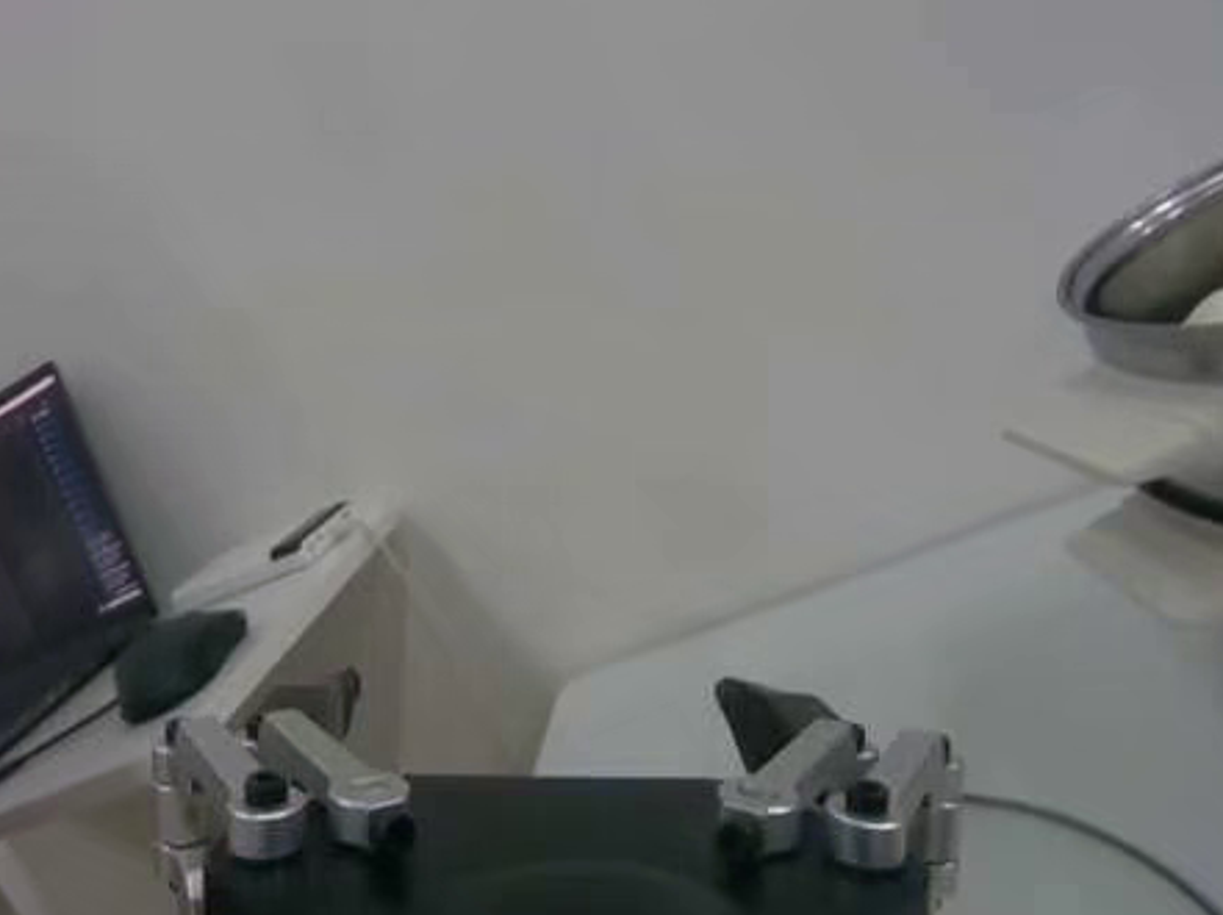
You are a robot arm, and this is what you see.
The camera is 33.6 centimetres above the table.
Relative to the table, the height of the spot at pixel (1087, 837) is 0.0 centimetres.
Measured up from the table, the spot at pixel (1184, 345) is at 21.1 centimetres.
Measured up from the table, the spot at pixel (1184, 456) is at 18.6 centimetres.
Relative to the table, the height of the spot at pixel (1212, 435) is 18.9 centimetres.
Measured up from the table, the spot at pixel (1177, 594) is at 13.2 centimetres.
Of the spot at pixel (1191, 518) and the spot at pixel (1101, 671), the spot at pixel (1101, 671) is lower.
